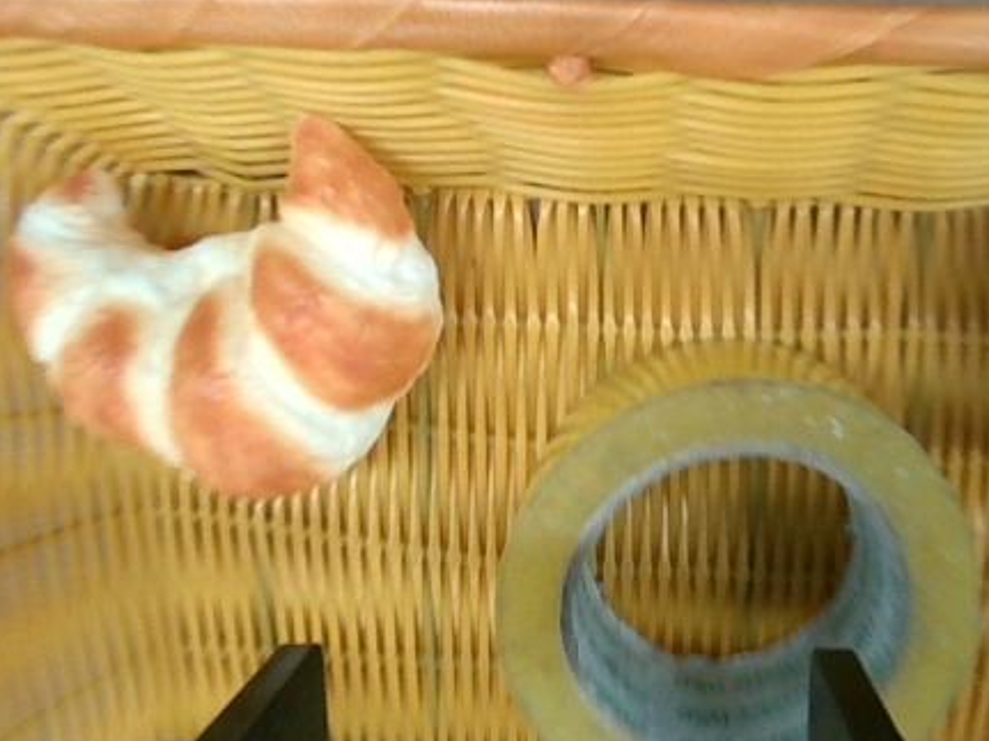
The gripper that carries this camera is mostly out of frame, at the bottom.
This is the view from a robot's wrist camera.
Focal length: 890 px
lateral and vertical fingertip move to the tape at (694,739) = right 0.03 metres / down 0.04 metres
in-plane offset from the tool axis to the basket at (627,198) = right 0.01 metres / up 0.10 metres
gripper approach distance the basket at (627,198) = 0.08 metres
